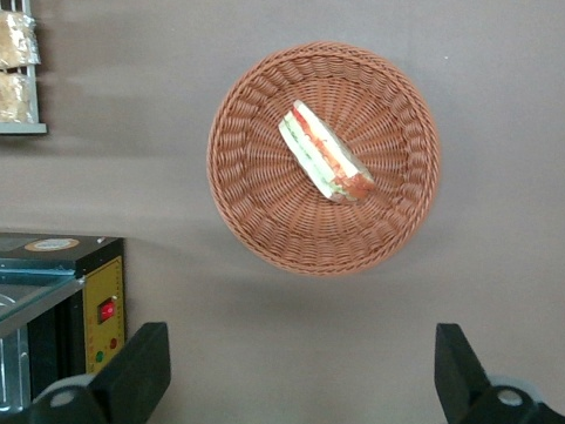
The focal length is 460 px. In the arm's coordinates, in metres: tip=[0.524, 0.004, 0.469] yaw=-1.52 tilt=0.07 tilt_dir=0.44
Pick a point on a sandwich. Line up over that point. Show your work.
Sandwich: at (326, 153)
Where the gripper would land: (335, 200)
Offset right in the image ≈ -0.010 m
Offset up in the image ≈ 0.051 m
Image right, in the arm's axes = (cos(yaw), sin(yaw)) = (cos(-1.52), sin(-1.52)) = (0.051, -0.999)
Image up, in the arm's axes = (-sin(yaw), cos(yaw)) = (0.999, 0.051)
Move = offset right * image right + offset up * image up = -0.010 * (0.051, -0.999) + 0.051 * (0.999, 0.051) = (0.050, 0.013) m
Target = tip + move = (0.524, 0.004) + (0.050, 0.013) = (0.574, 0.017) m
Length of the move = sqrt(0.050^2 + 0.013^2) = 0.052 m
Already lined up (within 0.02 m)? 0.052 >= 0.02, so no
